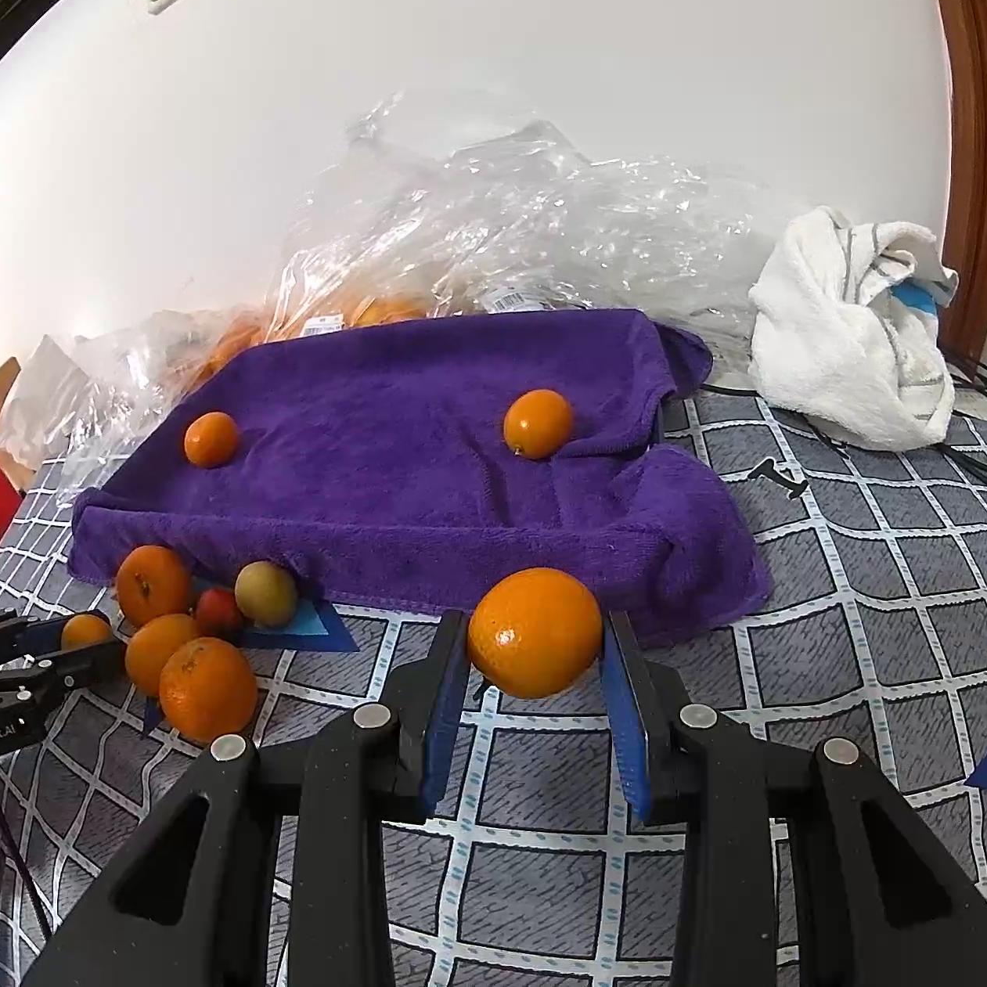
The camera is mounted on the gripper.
Input: With pixel x growing to the right, is the x of the yellow-green fruit located at [266, 596] minus the x of the orange located at [535, 632] positive or negative?
Output: negative
Input: If the yellow-green fruit located at [266, 596] shifted slightly right in the frame, would the horizontal distance between the yellow-green fruit located at [266, 596] and the orange located at [535, 632] shrink?
Output: yes
Input: Panning which way, right or left, would be a mistake if you want the white cloth located at [840, 352] centred in the shot?
Output: left
